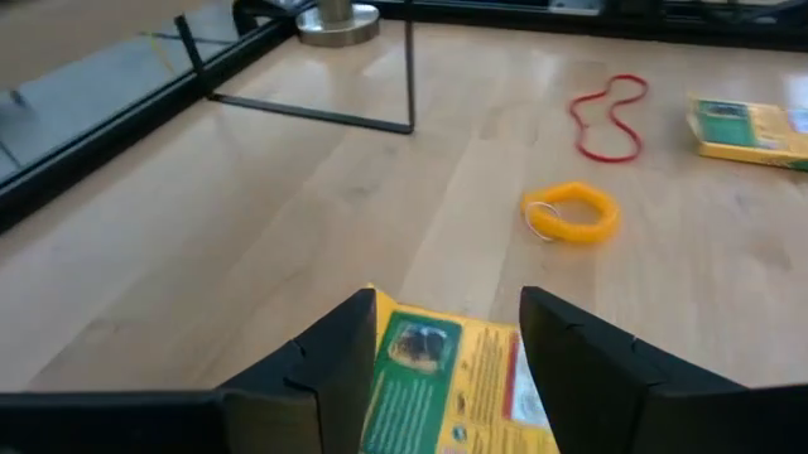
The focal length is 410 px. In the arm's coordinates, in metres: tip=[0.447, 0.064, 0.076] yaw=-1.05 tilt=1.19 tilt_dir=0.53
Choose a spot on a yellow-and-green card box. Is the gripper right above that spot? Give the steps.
Yellow-and-green card box: pixel (750, 133)
Where the gripper would land: (438, 415)
Error right in the picture ~ 0.220 m
Error up in the picture ~ 0.181 m
Picture right, in the arm's axes = (cos(yaw), sin(yaw)) = (cos(-1.05), sin(-1.05)) = (0.498, -0.867)
Picture up, in the arm's axes = (-sin(yaw), cos(yaw)) = (0.867, 0.498)
Move = error right * picture right + error up * picture up = 0.220 * (0.498, -0.867) + 0.181 * (0.867, 0.498) = (0.266, -0.101) m
Goal = tip + move = (0.447, 0.064) + (0.266, -0.101) = (0.713, -0.037) m
Distance to move = sqrt(0.266**2 + (-0.101)**2) = 0.285 m
Lined up (within 0.02 m)? 0.285 >= 0.02, so no
